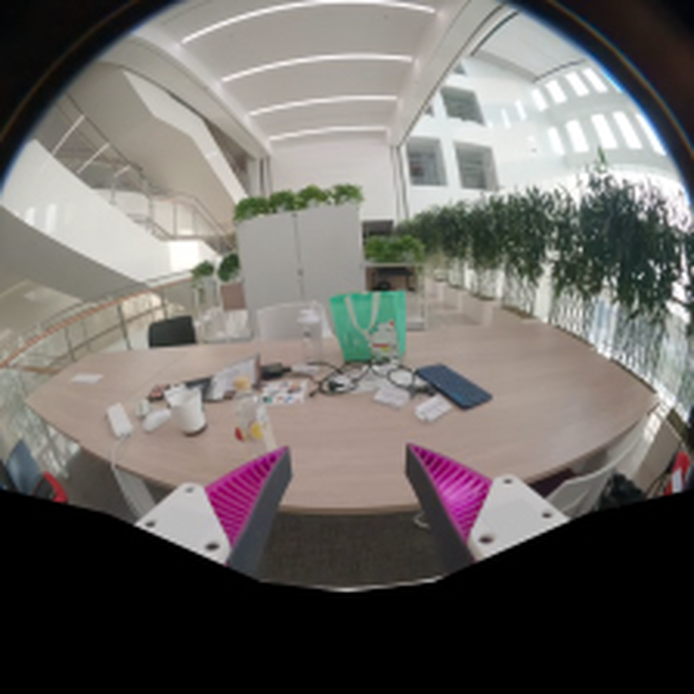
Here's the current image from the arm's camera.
The distance from the camera to the green bag @ [373, 323] is 0.98 m.
The camera is separated from the surface at [379, 323] by 0.97 m.
The large round wooden table @ [342, 435] lies at roughly 0.63 m from the camera.
The image puts the surface at [360, 286] at a depth of 3.31 m.
Relative to the camera, the surface at [323, 215] sits at a depth of 3.05 m.
Between the surface at [258, 150] and the surface at [206, 277], the one lying at greater depth is the surface at [258, 150].
